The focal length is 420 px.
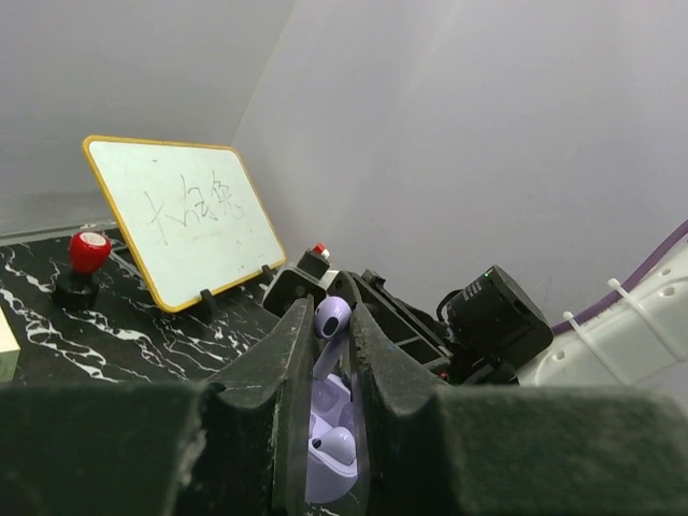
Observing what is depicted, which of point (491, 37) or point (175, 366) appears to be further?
point (491, 37)

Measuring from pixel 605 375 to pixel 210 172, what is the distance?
1.774 feet

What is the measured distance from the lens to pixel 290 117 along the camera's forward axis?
0.723 m

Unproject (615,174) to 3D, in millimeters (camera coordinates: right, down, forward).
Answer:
(374, -115, 558)

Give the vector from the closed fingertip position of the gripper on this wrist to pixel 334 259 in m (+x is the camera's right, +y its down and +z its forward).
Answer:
(-0.001, -0.021, 0.588)

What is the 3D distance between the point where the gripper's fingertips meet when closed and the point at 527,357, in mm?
237

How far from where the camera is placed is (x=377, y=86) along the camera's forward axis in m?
0.658

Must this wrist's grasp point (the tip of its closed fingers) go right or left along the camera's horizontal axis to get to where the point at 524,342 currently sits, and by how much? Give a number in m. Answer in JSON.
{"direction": "right", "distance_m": 0.144}

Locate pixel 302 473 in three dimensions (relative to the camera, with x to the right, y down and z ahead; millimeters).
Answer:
(-8, 51, 101)

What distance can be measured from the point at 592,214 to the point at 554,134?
0.122m

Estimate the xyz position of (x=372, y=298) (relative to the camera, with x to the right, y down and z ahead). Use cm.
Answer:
(2.5, 2.5, 28.7)

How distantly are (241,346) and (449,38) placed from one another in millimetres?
519

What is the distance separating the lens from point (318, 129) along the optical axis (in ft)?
2.318

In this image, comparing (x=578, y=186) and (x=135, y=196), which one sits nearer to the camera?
(x=135, y=196)

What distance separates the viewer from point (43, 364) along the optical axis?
358 mm

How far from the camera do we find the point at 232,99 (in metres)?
0.710

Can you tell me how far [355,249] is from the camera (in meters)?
0.719

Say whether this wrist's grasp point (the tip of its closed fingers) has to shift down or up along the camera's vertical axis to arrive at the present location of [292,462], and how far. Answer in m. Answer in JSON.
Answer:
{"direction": "down", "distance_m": 0.019}

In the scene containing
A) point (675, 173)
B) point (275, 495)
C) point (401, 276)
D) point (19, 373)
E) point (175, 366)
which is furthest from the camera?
point (401, 276)

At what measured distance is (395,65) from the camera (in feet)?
2.106

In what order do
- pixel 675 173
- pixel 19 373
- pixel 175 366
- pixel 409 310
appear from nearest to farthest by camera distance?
pixel 409 310 → pixel 19 373 → pixel 175 366 → pixel 675 173

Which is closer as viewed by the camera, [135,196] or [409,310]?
[409,310]

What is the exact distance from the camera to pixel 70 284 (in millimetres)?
419

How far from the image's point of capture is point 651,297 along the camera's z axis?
29.5 cm

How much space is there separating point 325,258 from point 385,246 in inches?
13.93

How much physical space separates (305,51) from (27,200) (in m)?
0.464

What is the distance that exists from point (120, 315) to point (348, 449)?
0.364m
